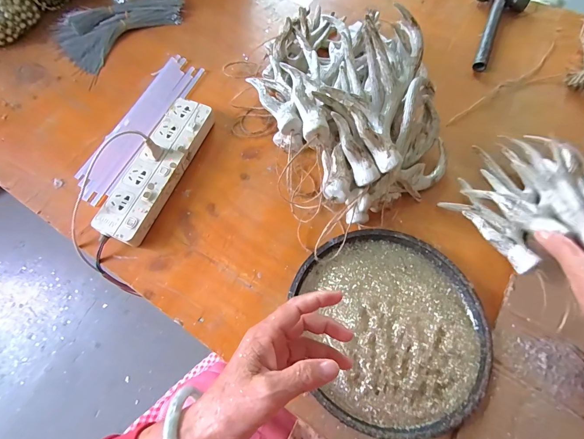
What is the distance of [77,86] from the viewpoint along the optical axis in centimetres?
56.2

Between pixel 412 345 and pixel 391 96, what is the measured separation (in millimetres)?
317

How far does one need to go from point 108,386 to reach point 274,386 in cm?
97.8

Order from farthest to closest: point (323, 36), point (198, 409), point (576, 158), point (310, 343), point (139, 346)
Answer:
point (139, 346)
point (323, 36)
point (576, 158)
point (310, 343)
point (198, 409)

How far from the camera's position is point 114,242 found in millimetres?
432

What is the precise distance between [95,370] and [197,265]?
0.80m

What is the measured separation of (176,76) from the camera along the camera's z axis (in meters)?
0.57

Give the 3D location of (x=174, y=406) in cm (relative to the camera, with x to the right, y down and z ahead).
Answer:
(-9.4, 14.6, 24.6)

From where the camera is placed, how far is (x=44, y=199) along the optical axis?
466mm

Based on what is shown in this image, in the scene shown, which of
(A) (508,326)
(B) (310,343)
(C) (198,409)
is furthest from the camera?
(A) (508,326)

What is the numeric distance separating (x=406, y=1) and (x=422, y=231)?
563 millimetres

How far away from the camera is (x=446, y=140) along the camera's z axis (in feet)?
1.76

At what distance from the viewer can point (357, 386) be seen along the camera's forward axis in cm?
37.6

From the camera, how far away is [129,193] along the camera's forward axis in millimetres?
440

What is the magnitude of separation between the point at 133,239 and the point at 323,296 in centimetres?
28.6

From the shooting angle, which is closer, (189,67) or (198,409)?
(198,409)

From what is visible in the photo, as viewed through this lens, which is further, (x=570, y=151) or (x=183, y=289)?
(x=570, y=151)

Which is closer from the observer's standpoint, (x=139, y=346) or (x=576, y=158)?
(x=576, y=158)

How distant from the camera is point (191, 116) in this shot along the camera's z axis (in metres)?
0.50

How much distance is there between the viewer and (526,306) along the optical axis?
0.42m

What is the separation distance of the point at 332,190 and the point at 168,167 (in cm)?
24.8

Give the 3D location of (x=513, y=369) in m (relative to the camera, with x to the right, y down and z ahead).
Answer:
(0.247, 0.169, 0.387)

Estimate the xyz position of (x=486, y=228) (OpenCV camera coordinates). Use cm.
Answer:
(24.1, 1.0, 42.1)
